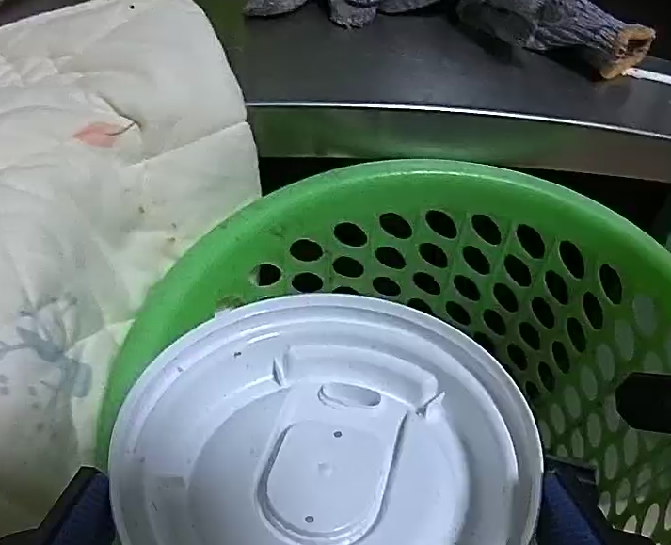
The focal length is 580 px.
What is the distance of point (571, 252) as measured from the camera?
277 millimetres

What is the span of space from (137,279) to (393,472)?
136 mm

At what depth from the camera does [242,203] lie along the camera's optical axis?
0.242 metres

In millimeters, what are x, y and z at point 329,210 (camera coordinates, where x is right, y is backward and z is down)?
(-2, -256, -28)

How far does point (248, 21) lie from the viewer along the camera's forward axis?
0.969 feet

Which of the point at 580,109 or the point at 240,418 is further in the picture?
the point at 580,109

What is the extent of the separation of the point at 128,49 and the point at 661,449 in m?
0.314

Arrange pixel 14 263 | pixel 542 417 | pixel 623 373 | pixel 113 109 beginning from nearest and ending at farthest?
1. pixel 14 263
2. pixel 113 109
3. pixel 623 373
4. pixel 542 417

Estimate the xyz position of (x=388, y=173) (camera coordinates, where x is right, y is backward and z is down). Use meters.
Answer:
(0.024, -0.261, -0.045)

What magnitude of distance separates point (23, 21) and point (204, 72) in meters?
0.126

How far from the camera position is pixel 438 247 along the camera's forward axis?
0.980 ft

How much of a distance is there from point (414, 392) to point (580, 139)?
0.193 m

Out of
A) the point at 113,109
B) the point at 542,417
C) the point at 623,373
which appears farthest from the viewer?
the point at 542,417

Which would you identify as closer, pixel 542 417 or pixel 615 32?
pixel 615 32

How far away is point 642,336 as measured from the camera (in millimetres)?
260

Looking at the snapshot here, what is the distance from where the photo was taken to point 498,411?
0.125 meters

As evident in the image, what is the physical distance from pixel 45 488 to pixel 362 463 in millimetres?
93

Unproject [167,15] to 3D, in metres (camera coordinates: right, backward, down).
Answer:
(-0.074, -0.235, -0.116)

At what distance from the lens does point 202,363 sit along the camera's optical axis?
5.17 inches

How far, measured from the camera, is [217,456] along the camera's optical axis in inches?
4.85

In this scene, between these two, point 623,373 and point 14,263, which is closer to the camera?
point 14,263

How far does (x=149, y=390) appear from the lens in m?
0.123

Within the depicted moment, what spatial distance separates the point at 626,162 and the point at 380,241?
0.140 m
